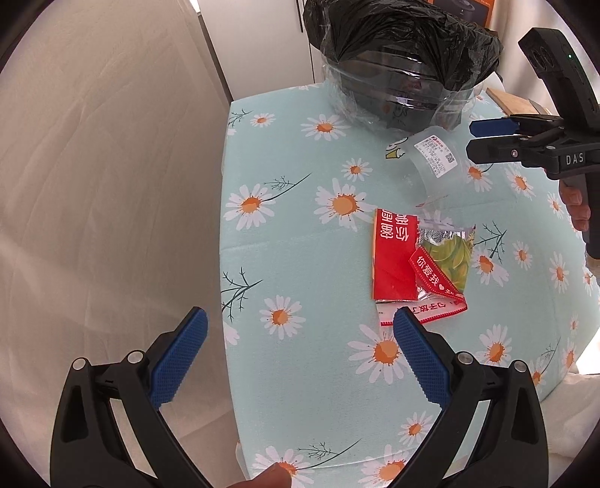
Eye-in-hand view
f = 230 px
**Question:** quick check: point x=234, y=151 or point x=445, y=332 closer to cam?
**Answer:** Point x=445, y=332.

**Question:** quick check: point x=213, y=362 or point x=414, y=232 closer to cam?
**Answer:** Point x=414, y=232.

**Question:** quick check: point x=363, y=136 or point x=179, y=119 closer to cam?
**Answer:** Point x=363, y=136.

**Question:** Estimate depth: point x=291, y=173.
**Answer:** About 10.7 inches.

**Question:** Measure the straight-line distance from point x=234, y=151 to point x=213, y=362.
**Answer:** About 19.9 inches.

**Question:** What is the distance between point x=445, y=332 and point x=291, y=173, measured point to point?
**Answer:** About 9.7 inches.

